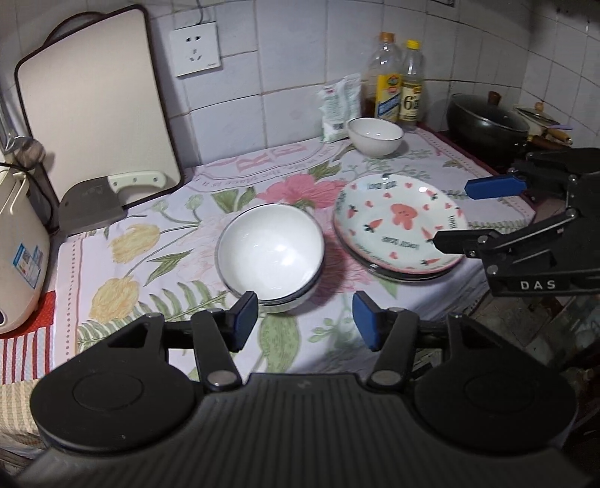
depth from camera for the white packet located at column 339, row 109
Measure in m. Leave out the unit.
0.570
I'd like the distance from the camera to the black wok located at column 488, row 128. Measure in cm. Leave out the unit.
54.5
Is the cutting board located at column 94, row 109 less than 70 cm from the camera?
Yes
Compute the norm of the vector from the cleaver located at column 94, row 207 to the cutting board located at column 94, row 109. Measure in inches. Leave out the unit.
7.1
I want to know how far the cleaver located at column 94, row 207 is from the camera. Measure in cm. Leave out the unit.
41.6
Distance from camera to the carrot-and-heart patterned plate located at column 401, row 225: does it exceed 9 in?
Yes
